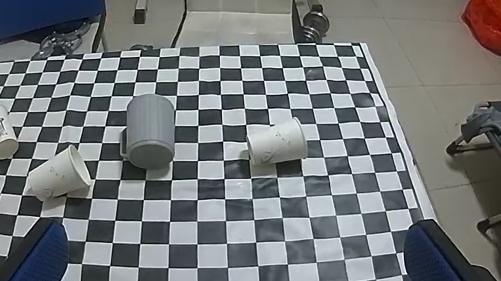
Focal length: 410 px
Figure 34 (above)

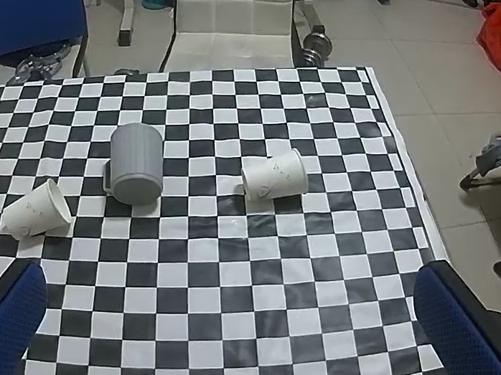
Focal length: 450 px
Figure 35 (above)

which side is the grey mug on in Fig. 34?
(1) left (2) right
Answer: 1
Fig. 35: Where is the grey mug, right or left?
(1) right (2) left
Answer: 2
